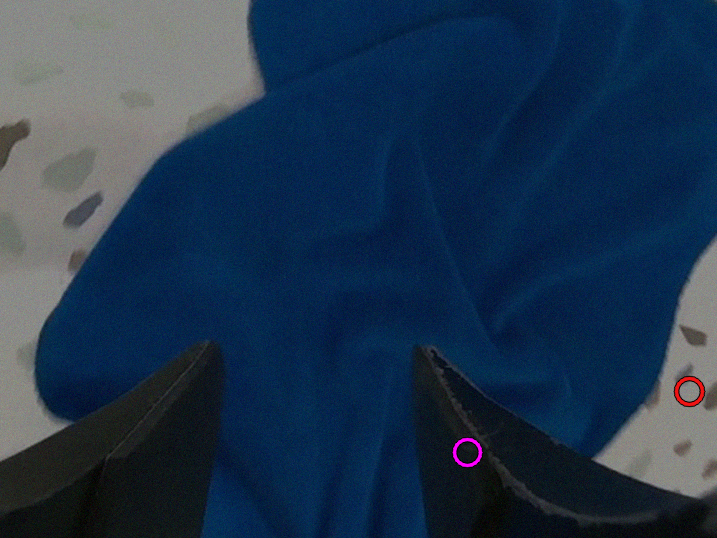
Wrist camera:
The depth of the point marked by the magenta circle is 8.6 cm.
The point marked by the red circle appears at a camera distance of 31.8 cm.
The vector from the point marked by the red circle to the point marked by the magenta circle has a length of 27.8 cm.
